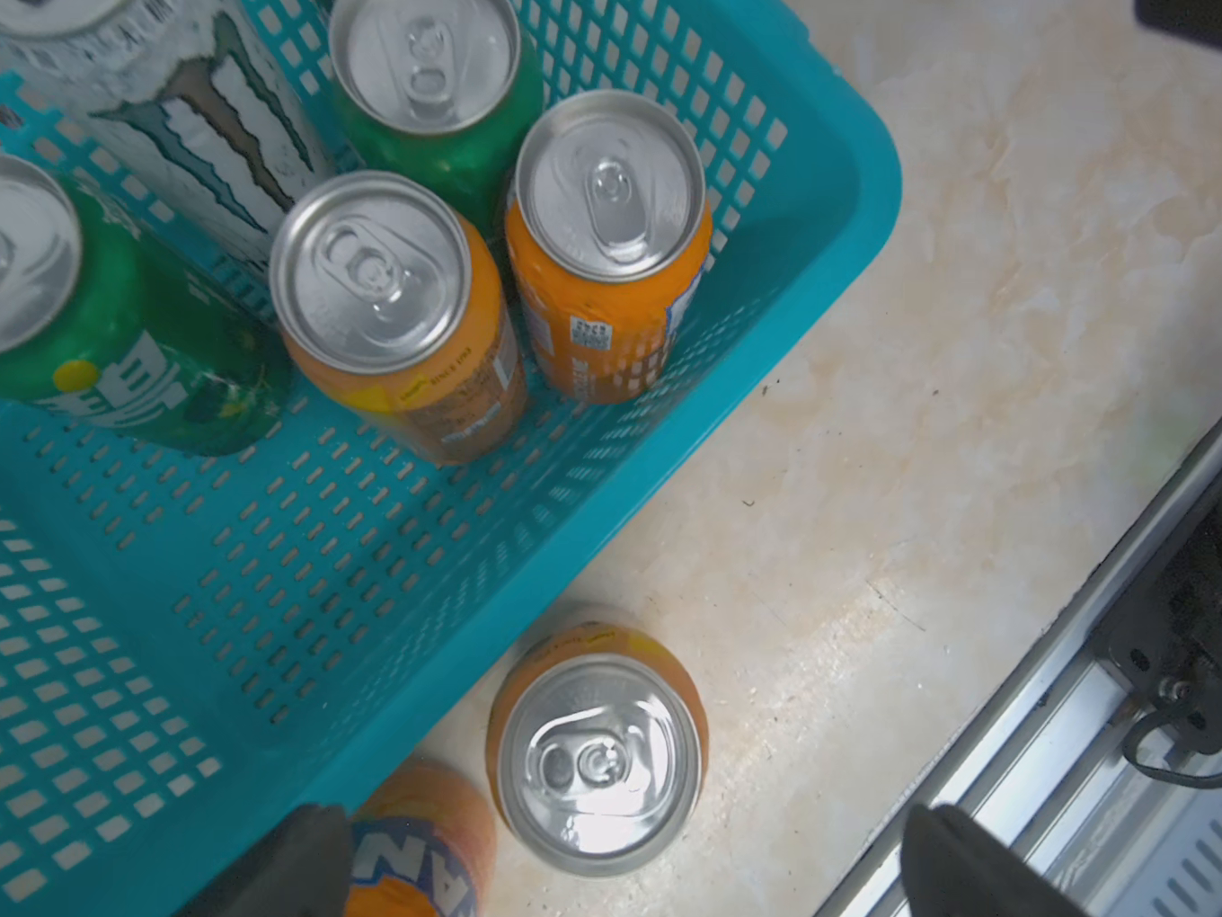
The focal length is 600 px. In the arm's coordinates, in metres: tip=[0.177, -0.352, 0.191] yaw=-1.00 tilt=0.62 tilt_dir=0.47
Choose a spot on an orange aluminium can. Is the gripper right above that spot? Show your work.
Orange aluminium can: pixel (596, 737)
Where the gripper would land: (587, 719)
Error right in the picture ≈ 0.002 m
Error up in the picture ≈ -0.004 m
Picture right, in the arm's axes = (cos(yaw), sin(yaw)) = (cos(-1.00), sin(-1.00)) = (0.540, -0.841)
Picture up, in the arm's axes = (-sin(yaw), cos(yaw)) = (0.841, 0.540)
Move = error right × picture right + error up × picture up = 0.002 × (0.540, -0.841) + (-0.004) × (0.841, 0.540) = (-0.002, -0.004) m
Goal = tip + move = (0.177, -0.352) + (-0.002, -0.004) = (0.175, -0.356) m
Length of the move = √((-0.002)² + (-0.004)²) = 0.004 m
Lined up (within 0.02 m)? 0.004 < 0.02, so yes
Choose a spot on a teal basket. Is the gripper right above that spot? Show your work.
Teal basket: pixel (75, 644)
Where the gripper would land: (587, 719)
Error right in the picture ≈ -0.194 m
Error up in the picture ≈ 0.011 m
Picture right, in the arm's axes = (cos(yaw), sin(yaw)) = (cos(-1.00), sin(-1.00)) = (0.540, -0.841)
Picture up, in the arm's axes = (-sin(yaw), cos(yaw)) = (0.841, 0.540)
Move = error right × picture right + error up × picture up = -0.194 × (0.540, -0.841) + 0.011 × (0.841, 0.540) = (-0.096, 0.169) m
Goal = tip + move = (0.177, -0.352) + (-0.096, 0.169) = (0.081, -0.183) m
Length of the move = √((-0.096)² + 0.169²) = 0.194 m
Lined up (within 0.02 m)? 0.194 ≥ 0.02, so no
